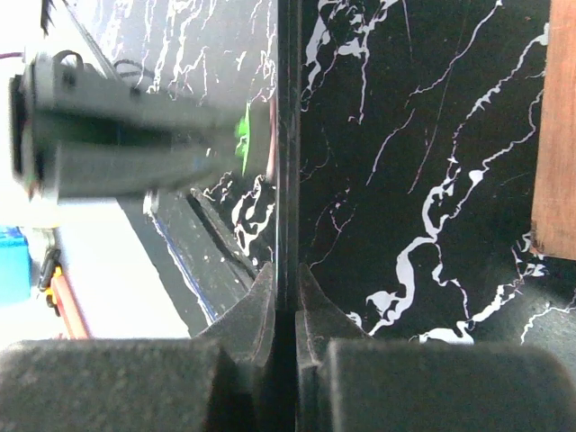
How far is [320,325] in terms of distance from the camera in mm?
87

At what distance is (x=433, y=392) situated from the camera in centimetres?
3.2

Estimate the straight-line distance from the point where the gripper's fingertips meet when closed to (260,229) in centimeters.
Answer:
18.3

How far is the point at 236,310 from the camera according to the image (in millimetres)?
97

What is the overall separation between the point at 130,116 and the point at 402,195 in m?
0.16

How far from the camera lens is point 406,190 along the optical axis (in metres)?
0.23

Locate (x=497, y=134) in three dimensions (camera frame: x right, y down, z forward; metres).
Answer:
(0.103, -0.040, 0.191)

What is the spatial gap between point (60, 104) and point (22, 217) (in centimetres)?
68.8

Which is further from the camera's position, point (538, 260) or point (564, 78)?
point (538, 260)

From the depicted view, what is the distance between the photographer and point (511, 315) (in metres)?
0.19

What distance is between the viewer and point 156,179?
0.686 feet

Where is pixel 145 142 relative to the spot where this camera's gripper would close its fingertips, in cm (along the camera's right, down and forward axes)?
(-7.2, -5.9, 6.5)

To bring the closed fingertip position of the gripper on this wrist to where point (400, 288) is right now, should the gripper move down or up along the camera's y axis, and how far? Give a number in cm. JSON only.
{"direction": "down", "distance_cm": 2.6}

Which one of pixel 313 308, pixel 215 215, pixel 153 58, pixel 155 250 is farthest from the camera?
pixel 155 250

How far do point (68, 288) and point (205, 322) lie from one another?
519 millimetres

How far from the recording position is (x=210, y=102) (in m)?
0.36

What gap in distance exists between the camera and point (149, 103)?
0.20m

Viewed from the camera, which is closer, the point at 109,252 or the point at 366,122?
the point at 366,122

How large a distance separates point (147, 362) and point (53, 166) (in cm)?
17.7

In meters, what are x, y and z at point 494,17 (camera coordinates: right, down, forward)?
(0.100, -0.096, 0.187)

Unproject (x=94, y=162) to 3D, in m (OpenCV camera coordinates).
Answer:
(-0.094, -0.026, 0.189)

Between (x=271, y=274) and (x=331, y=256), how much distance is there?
0.504 feet

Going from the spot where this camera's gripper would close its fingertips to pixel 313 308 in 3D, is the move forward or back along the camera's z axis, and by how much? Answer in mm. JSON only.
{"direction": "back", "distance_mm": 50}

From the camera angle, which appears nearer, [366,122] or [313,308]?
[313,308]

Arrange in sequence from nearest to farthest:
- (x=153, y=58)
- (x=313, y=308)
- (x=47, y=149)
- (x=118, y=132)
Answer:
(x=313, y=308), (x=47, y=149), (x=118, y=132), (x=153, y=58)

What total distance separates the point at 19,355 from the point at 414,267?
22.1cm

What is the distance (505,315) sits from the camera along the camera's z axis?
0.20 m
